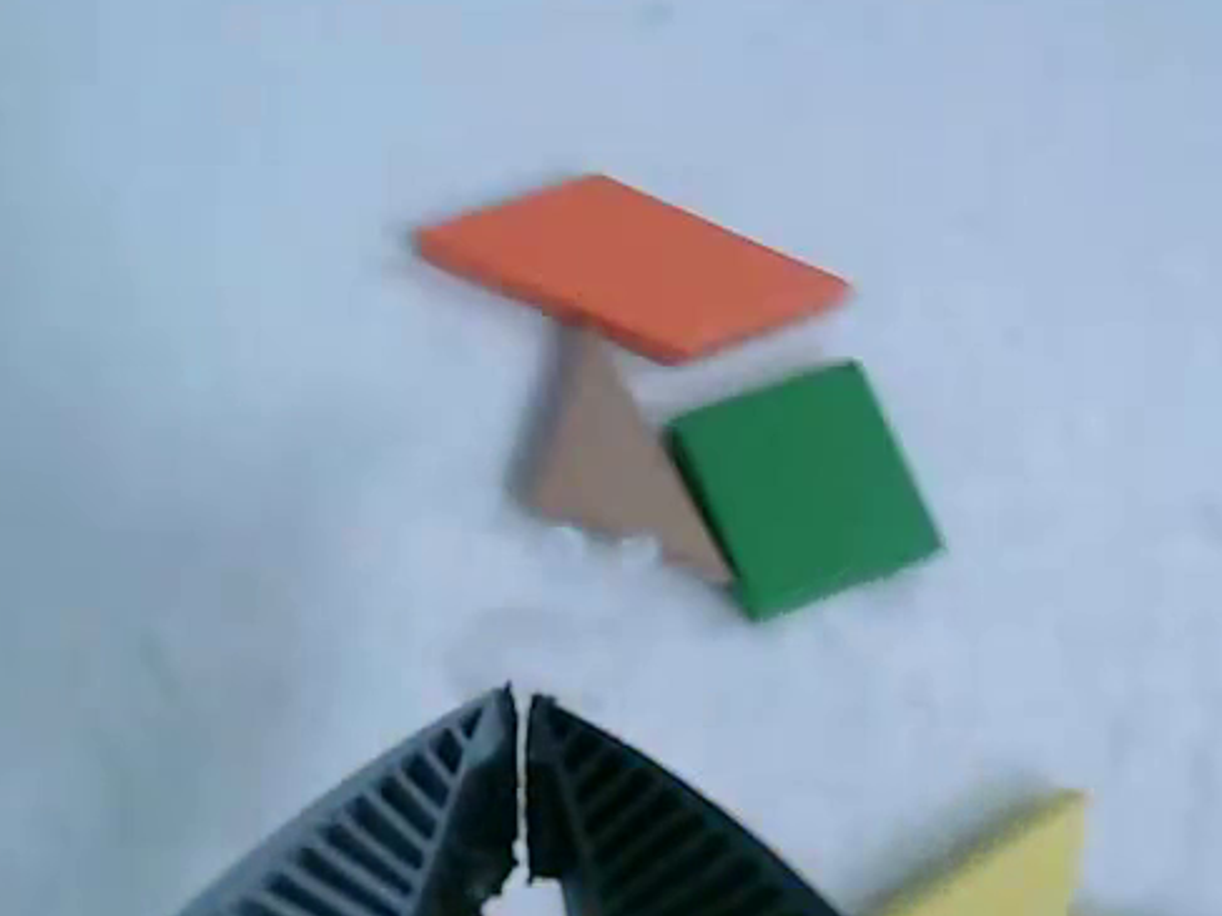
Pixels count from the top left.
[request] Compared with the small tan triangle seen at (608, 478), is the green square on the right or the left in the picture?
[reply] right
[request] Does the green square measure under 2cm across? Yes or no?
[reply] no
